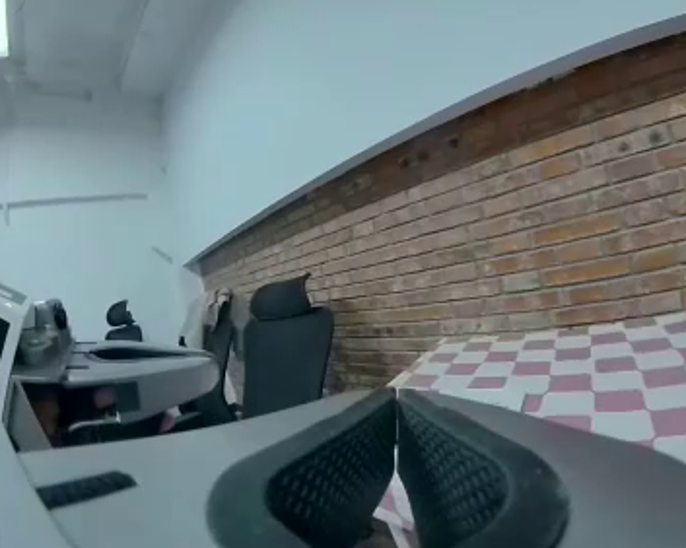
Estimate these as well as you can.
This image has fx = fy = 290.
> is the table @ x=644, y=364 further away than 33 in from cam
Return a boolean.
False
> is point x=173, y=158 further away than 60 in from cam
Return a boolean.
True
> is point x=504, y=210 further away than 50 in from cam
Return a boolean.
False
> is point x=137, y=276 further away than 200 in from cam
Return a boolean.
False
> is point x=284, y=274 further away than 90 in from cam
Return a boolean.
False
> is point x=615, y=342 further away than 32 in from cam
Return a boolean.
False
